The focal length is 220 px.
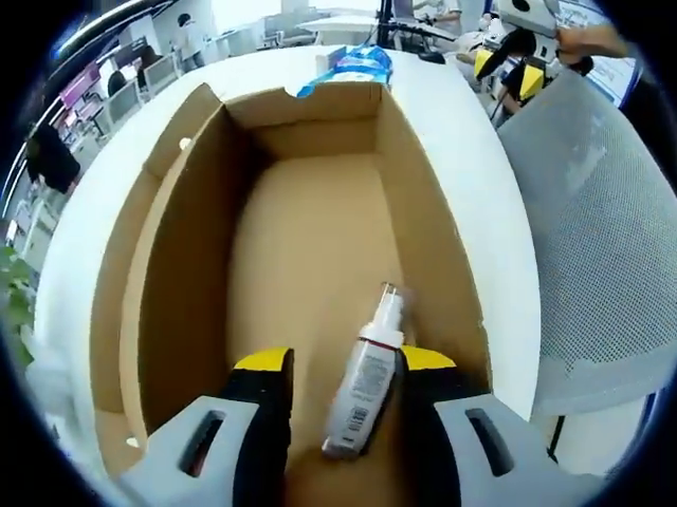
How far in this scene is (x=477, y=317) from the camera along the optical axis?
7.4cm

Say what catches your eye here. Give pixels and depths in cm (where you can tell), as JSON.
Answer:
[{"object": "open shoe box", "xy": [307, 211], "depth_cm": 20.1}, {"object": "spray bottle", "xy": [365, 380]}]

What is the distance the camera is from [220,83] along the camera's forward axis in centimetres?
40.7

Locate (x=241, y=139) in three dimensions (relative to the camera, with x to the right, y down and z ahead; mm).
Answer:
(-108, -114, 190)

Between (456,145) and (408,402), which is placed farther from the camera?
(456,145)

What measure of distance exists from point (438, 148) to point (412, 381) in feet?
0.905

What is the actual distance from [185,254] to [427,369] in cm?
15.5

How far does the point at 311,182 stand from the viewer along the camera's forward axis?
217 millimetres

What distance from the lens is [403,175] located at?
0.493 ft

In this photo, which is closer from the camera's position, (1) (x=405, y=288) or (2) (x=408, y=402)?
(2) (x=408, y=402)

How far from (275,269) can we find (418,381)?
0.139 m

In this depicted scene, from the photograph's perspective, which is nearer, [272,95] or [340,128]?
[272,95]

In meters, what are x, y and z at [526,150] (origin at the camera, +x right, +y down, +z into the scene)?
(0.279, -0.156, 0.236)

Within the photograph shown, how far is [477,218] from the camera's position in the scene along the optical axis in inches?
8.13

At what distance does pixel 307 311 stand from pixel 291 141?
6.68 inches

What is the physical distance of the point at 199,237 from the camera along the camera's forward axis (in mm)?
139

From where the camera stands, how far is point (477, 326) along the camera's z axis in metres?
0.073

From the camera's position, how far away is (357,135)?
21.3cm
